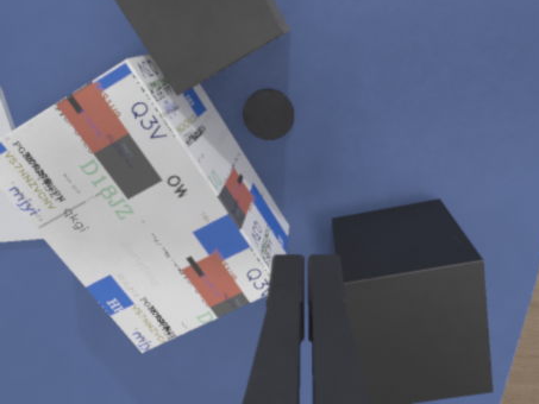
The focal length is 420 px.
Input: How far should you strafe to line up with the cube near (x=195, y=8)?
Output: 39 millimetres to the left
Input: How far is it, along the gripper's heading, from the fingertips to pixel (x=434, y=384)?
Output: about 34 millimetres
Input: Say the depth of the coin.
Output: about 207 millimetres
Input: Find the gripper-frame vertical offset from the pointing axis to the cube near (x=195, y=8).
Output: 76 millimetres up
